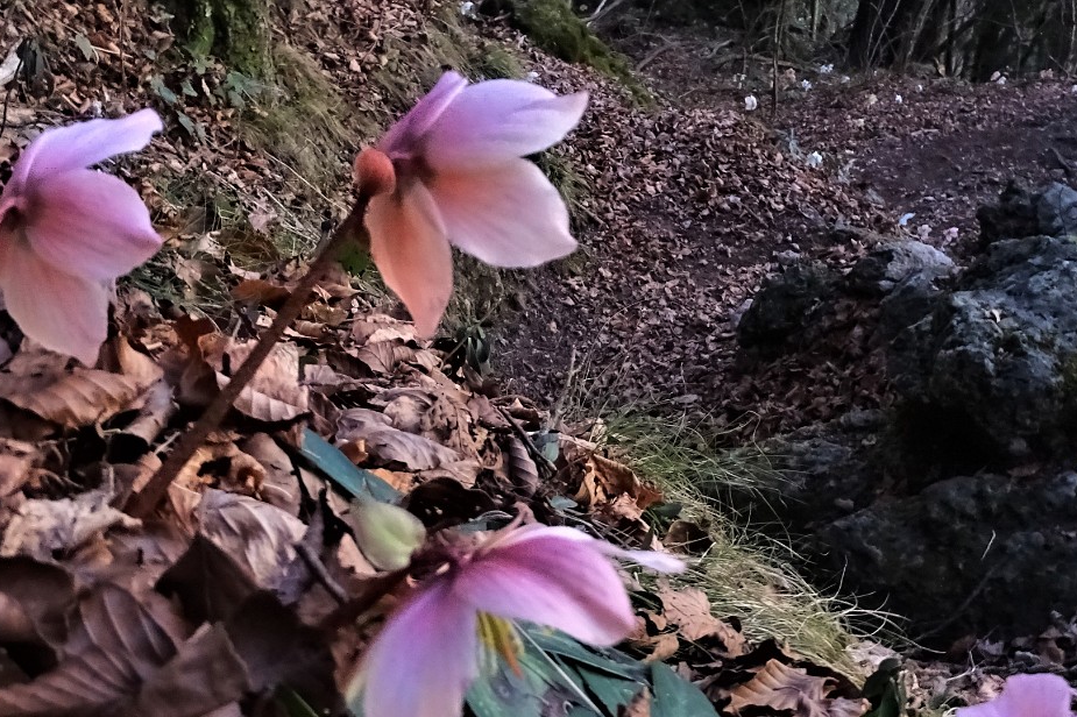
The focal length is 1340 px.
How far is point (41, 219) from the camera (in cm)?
27.7
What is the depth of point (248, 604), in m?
0.25
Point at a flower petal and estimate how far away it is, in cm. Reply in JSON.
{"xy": [420, 682], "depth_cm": 21.5}
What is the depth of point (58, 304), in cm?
28.5
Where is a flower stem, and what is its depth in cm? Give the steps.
Pixel: (246, 368)
Opposite edges: (137, 518), (366, 196)
Size in the image = sqrt((366 - 137)^2 + (518 - 196)^2) = 395 px
True size: about 8.4 cm
Distance from the camera = focal length * true size / size in the image = 1340 * 8.4 / 395 = 28.5 cm
